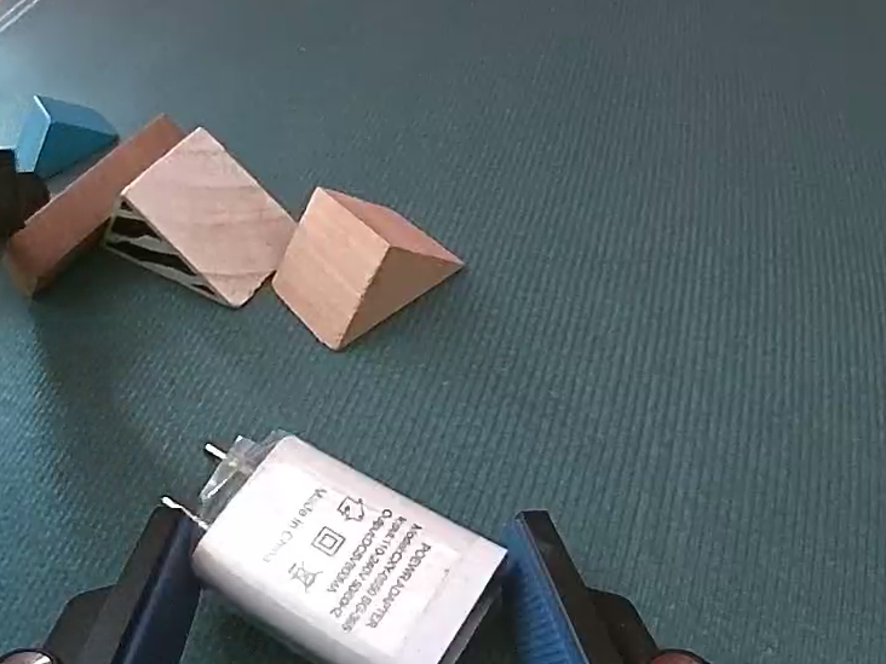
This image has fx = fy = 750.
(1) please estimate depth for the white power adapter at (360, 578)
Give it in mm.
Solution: 105 mm
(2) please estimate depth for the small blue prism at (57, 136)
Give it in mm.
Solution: 237 mm
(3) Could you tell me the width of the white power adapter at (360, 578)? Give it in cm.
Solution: 2.9 cm
